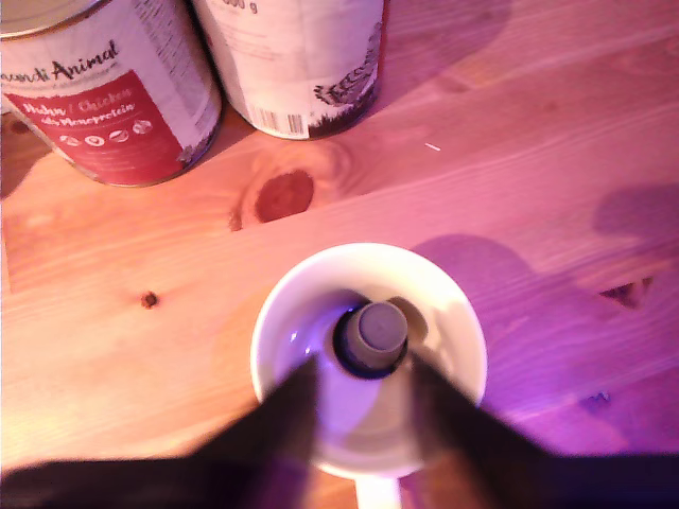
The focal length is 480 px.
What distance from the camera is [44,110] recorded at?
204 millimetres

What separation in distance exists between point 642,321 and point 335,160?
0.189 m

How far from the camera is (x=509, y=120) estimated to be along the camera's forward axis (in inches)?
11.56

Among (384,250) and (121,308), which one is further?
(121,308)

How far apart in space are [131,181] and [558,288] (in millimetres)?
244

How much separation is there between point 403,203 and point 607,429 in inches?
6.15

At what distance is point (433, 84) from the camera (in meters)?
0.302

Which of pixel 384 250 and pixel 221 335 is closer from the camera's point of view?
pixel 384 250

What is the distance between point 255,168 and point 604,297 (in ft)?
0.683

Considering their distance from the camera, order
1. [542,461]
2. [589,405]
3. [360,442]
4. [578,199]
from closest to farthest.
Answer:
[542,461] → [360,442] → [589,405] → [578,199]

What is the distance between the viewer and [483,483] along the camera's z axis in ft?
0.214

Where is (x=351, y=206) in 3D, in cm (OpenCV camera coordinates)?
(0.5, -3.0, 27.6)

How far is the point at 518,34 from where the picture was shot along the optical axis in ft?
1.030

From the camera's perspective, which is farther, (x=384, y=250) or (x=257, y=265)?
(x=257, y=265)

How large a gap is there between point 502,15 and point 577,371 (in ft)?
0.759

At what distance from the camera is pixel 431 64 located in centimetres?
30.7

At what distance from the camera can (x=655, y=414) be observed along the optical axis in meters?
0.240

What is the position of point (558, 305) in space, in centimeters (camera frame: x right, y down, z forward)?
(11.6, 2.6, 25.8)

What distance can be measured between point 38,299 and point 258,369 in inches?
6.39

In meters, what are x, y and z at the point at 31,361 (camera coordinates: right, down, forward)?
(-0.162, 0.054, 0.250)

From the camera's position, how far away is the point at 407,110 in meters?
0.296

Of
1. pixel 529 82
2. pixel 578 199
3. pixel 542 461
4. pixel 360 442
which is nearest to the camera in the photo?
pixel 542 461

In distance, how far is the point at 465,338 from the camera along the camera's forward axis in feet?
0.575
